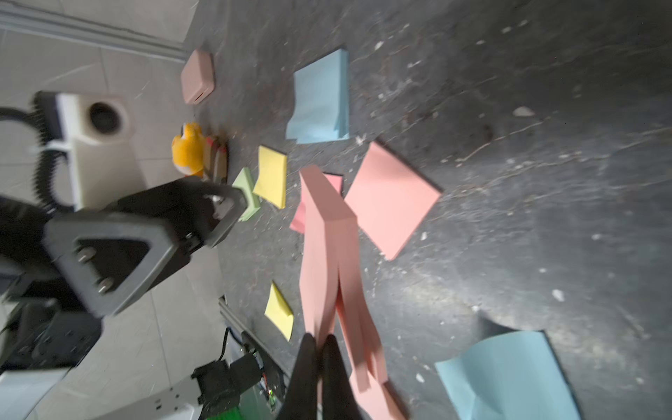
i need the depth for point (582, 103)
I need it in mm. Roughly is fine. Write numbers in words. one hundred twenty-four millimetres
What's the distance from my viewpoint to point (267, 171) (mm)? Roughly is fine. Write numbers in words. three hundred eighty-five millimetres
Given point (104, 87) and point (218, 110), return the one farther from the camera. point (104, 87)
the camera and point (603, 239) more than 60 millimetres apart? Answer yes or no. yes
